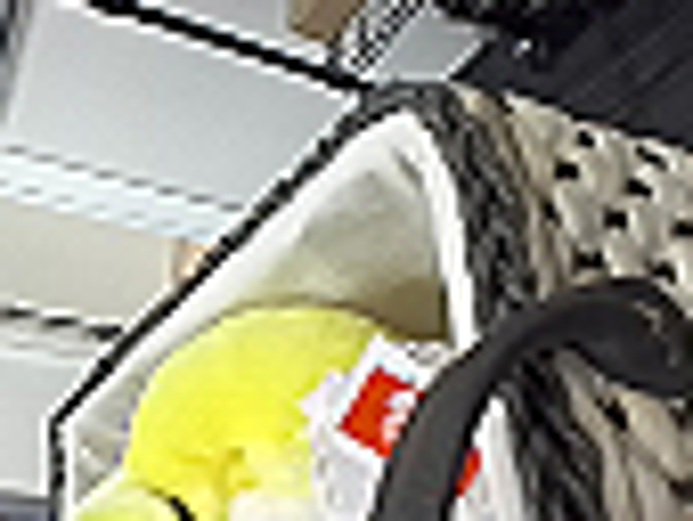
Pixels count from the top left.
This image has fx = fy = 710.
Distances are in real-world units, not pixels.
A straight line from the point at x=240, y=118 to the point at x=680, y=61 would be 1021 mm long.
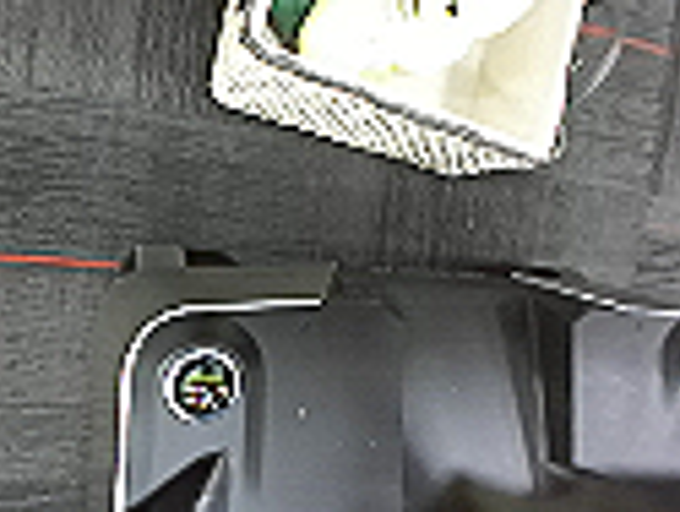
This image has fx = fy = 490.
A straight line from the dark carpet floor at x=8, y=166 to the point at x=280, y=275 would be 331 mm long.
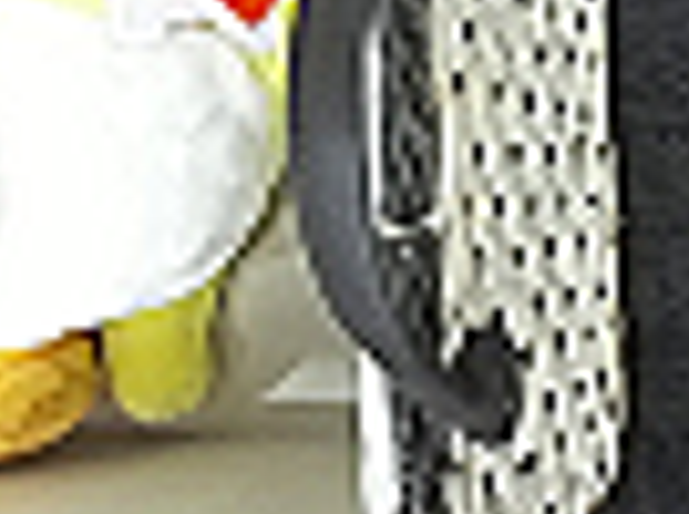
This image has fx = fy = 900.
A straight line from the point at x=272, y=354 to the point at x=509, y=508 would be 187 mm long.
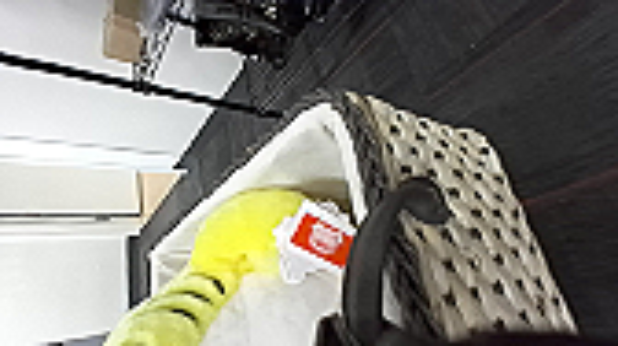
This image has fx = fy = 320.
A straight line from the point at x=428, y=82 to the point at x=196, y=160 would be 1571 mm long.
